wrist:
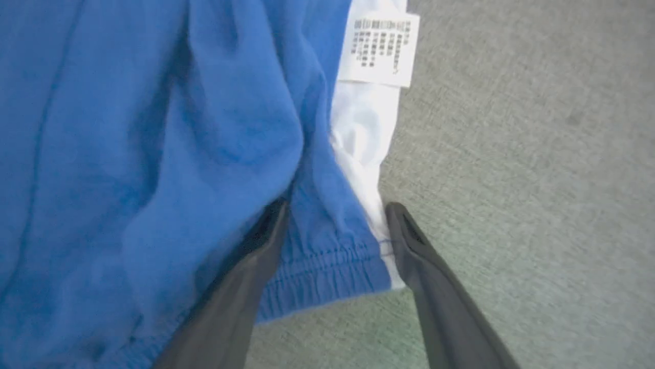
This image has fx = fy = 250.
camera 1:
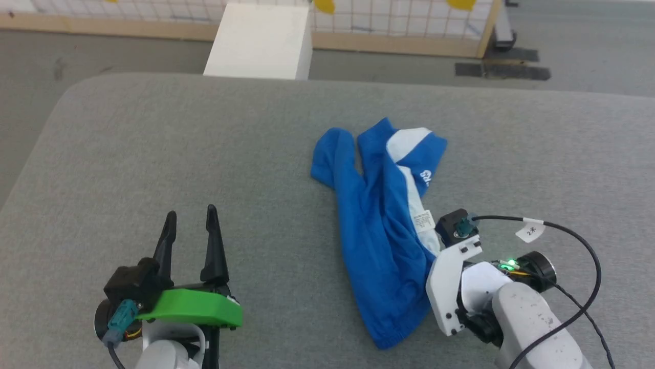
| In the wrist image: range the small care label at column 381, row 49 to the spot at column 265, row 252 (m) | 0.09 |
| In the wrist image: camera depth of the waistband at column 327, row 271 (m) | 0.10 |
